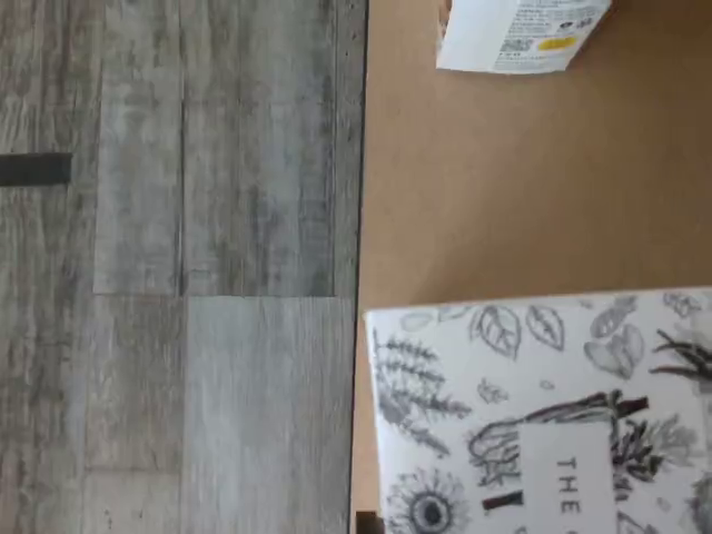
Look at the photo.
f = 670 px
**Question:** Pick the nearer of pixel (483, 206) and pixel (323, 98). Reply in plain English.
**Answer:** Pixel (483, 206) is closer.

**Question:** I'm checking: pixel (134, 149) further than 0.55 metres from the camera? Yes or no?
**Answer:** no

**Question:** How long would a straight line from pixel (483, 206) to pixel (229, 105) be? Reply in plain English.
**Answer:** Somewhere around 0.168 metres.

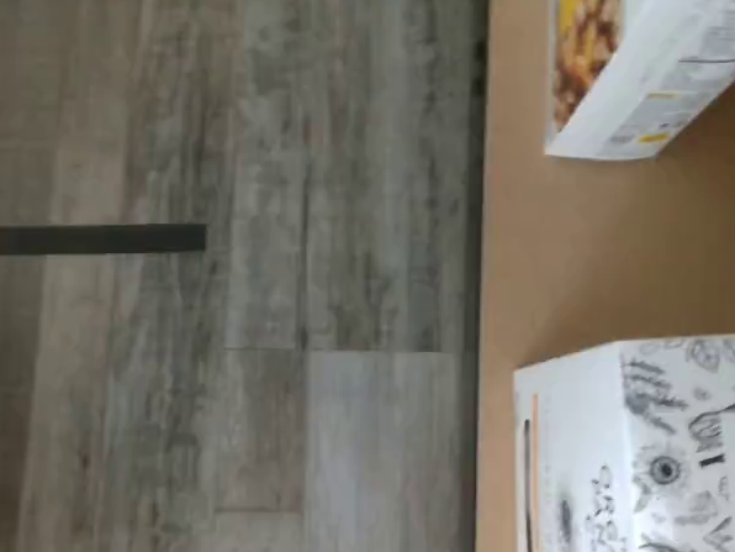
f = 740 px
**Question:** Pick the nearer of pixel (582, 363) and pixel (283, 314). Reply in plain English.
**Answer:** Pixel (582, 363) is closer.

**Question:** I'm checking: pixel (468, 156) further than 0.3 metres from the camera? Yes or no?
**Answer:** yes

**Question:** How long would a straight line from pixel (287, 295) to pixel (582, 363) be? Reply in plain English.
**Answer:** Somewhere around 0.255 metres.

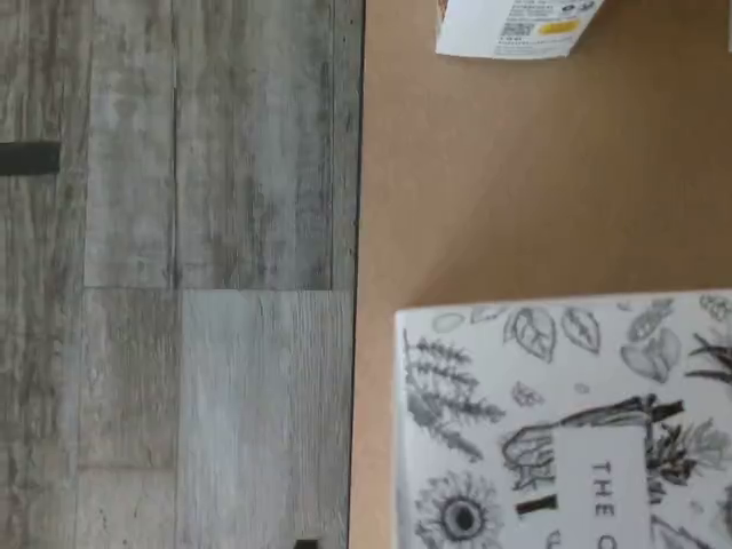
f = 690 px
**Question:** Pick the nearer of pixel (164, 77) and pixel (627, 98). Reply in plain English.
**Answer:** Pixel (627, 98) is closer.

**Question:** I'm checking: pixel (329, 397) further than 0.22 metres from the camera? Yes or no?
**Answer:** yes

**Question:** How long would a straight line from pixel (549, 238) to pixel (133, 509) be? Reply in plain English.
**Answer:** Somewhere around 0.257 metres.

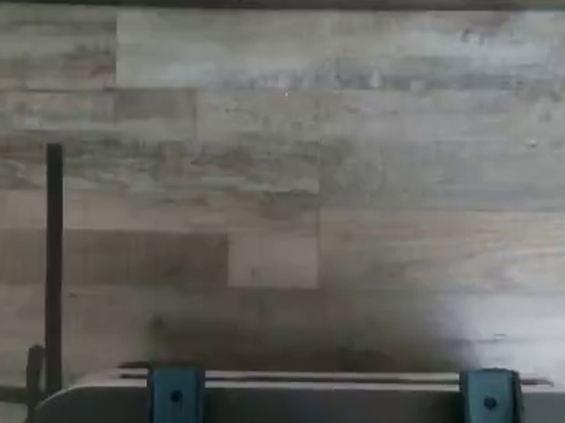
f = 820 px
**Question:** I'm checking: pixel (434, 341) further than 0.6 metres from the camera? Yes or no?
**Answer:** yes

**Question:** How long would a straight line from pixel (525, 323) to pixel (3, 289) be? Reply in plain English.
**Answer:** Somewhere around 0.610 metres.

